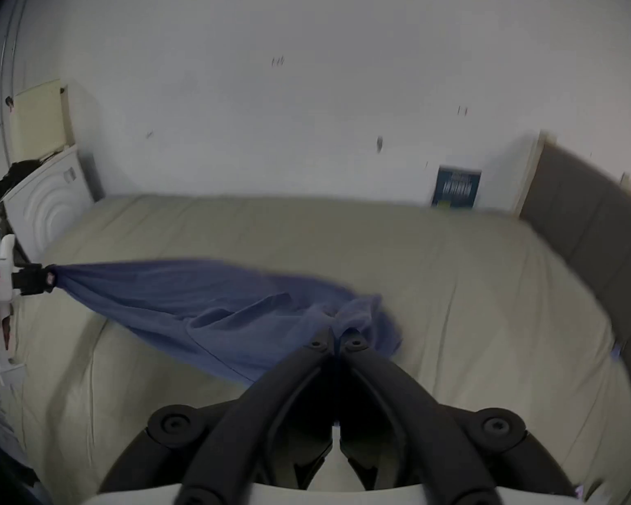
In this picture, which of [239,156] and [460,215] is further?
[239,156]

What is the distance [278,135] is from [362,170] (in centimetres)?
30.8

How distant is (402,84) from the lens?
0.51 metres

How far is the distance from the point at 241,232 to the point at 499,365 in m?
0.60

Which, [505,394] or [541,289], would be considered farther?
[541,289]

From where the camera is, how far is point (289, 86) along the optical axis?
23.65 inches

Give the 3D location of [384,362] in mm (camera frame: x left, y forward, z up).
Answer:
(-25, 78, -42)

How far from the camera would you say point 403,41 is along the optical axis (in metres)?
0.43

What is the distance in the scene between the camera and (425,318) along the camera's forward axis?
0.34 metres

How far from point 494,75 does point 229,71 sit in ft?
2.81

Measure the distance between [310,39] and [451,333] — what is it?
814 mm

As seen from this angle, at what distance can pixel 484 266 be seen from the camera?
0.41 meters

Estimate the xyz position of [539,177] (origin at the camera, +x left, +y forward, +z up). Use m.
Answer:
(-0.703, 0.468, 0.223)

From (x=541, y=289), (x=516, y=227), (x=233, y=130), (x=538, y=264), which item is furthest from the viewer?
(x=233, y=130)

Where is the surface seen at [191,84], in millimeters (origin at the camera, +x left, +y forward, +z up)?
(465, 609, 580)

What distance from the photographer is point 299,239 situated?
0.53m

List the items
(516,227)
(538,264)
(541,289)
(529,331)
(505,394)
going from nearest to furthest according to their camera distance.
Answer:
(505,394)
(529,331)
(541,289)
(538,264)
(516,227)

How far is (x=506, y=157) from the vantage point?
0.57 meters

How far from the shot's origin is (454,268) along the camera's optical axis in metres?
0.42

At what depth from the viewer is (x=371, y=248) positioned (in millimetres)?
492

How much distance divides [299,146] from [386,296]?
56.7 cm

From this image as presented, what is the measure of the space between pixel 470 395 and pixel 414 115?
0.70 m

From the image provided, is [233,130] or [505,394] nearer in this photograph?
[505,394]
